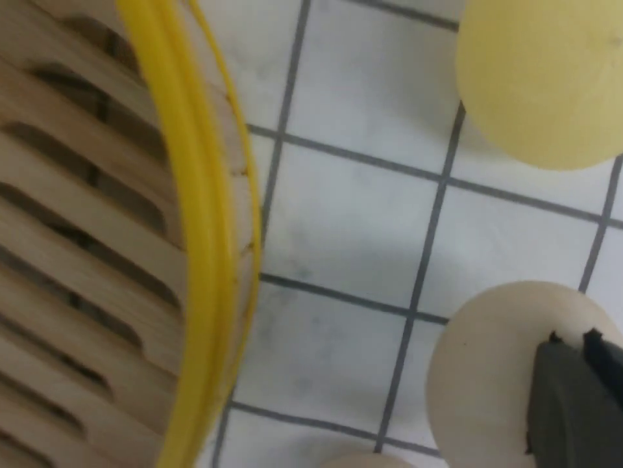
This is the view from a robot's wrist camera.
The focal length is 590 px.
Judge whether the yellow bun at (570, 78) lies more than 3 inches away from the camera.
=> Yes
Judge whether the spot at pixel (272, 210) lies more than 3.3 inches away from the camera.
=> Yes
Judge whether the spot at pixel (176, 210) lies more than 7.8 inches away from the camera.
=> No
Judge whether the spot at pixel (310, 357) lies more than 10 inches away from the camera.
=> No
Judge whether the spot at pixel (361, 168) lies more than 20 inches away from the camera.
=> No
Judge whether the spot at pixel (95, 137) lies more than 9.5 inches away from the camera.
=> No
